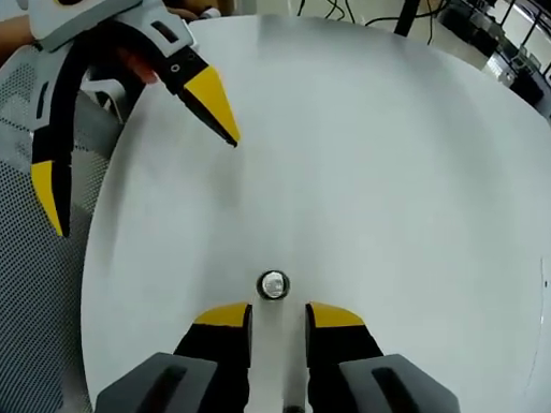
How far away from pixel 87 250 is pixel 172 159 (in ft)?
0.390

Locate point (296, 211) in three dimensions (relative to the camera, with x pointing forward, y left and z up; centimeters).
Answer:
(16.9, -1.6, -0.4)

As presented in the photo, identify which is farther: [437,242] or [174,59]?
[437,242]

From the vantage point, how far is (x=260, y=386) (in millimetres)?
120

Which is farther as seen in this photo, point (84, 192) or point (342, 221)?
point (84, 192)

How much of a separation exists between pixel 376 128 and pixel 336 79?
0.080 m

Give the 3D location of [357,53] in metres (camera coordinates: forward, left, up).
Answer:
(0.260, -0.119, 0.221)

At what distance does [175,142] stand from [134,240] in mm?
97

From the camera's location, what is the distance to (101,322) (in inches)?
5.09

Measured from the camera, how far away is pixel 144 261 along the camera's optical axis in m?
0.152

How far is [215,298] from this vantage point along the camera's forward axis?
144mm

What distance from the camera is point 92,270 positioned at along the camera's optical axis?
5.74 inches

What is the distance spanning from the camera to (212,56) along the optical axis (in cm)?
24.9

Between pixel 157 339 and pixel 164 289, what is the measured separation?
1.59 inches

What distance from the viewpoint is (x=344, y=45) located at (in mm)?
267

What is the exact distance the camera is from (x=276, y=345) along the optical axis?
13.2 centimetres

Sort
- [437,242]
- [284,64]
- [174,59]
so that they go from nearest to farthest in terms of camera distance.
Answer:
[174,59], [437,242], [284,64]
